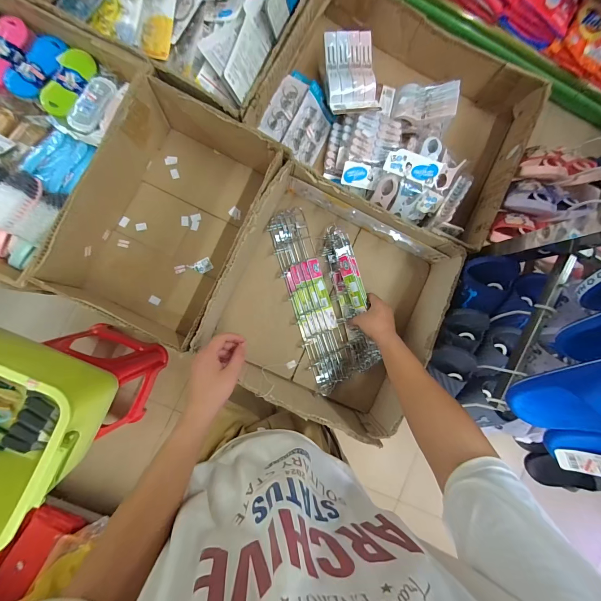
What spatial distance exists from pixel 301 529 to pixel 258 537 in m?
0.047

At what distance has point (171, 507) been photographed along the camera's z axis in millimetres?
368

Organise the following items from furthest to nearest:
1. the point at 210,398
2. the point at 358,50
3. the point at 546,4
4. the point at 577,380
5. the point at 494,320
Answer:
the point at 546,4 → the point at 358,50 → the point at 494,320 → the point at 210,398 → the point at 577,380

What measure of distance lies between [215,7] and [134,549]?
98.5 centimetres

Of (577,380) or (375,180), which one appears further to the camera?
(375,180)

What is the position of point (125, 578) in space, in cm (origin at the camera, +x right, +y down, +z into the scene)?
(-18.8, 29.9, 31.1)

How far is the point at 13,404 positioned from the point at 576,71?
2885 mm

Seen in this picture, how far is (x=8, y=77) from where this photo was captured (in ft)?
1.895

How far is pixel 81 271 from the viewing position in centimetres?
60.7

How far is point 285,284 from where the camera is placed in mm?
690

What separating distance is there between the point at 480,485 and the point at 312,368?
1.329ft

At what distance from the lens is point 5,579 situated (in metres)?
1.011

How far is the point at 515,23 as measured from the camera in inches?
59.60

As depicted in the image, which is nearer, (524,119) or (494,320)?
(494,320)

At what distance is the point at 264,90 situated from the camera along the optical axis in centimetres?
59.7

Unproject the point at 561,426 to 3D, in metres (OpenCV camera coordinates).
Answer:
(0.336, 0.162, 0.373)

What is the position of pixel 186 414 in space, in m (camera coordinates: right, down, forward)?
(-0.165, 0.165, 0.418)

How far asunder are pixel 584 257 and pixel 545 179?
10.36 inches

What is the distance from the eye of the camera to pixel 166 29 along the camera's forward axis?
63.4cm

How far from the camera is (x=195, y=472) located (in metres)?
0.431

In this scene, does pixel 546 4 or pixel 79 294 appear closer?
pixel 79 294

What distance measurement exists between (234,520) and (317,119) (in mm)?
796

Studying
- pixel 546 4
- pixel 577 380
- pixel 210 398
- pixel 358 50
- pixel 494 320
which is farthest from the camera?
pixel 546 4
